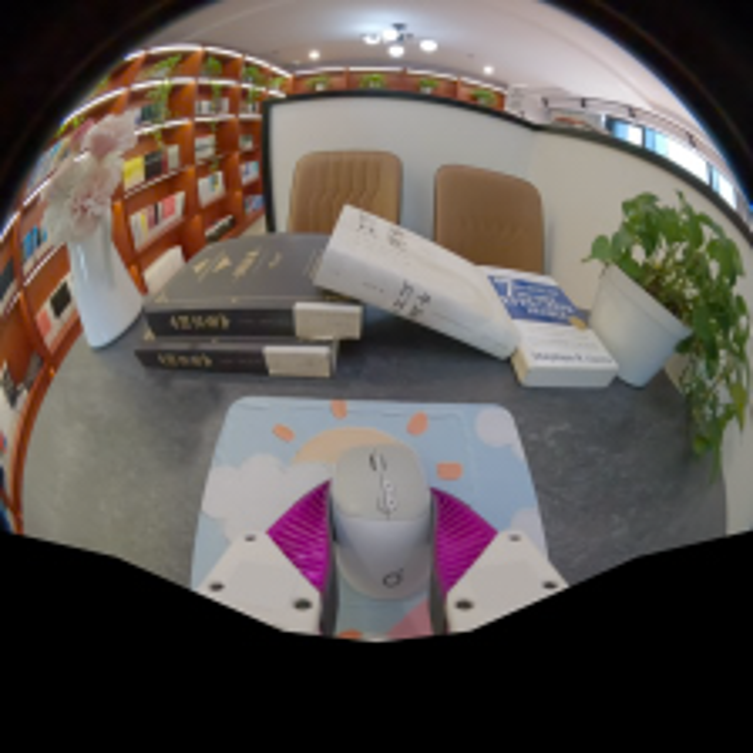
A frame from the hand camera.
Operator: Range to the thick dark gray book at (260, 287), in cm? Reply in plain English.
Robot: Maybe 25.3cm.
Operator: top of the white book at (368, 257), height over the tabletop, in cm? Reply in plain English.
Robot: It reaches 11.0cm.
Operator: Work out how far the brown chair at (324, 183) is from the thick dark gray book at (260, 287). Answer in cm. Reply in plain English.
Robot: My estimate is 89.9cm.
